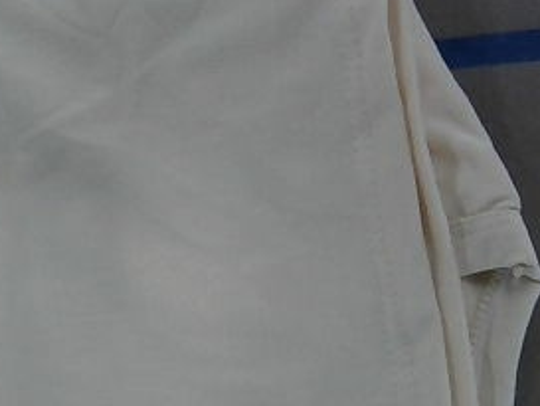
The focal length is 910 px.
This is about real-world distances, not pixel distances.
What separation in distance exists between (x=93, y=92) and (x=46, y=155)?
2.8 centimetres

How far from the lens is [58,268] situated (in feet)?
1.049

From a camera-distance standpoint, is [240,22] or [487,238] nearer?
[487,238]

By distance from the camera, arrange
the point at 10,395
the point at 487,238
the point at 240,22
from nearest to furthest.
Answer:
the point at 487,238 < the point at 240,22 < the point at 10,395

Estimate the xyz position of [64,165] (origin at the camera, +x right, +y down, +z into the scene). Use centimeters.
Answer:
(-7.0, -1.3, 31.6)

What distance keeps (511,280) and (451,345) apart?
0.092 feet

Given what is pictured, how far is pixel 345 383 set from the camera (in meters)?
0.298

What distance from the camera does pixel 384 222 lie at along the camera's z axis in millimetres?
293

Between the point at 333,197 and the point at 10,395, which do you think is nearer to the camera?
the point at 333,197

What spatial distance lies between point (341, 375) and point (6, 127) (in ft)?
0.463

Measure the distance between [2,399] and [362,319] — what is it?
13.1 cm

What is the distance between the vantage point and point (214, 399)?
12.10 inches

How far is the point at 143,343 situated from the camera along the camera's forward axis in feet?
1.030

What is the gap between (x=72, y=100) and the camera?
1.025ft

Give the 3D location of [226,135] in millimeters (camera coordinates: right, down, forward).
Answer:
(-14, -22, 306)

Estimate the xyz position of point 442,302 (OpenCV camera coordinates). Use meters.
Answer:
(0.055, 0.032, 0.289)

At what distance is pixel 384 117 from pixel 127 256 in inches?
3.94

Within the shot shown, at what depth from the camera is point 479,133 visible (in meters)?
0.283

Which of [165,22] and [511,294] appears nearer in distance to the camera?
[511,294]

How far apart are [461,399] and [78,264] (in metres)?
0.138

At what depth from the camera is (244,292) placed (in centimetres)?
30.5

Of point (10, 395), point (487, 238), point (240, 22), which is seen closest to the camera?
point (487, 238)

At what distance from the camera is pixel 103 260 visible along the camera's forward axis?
31.7 cm
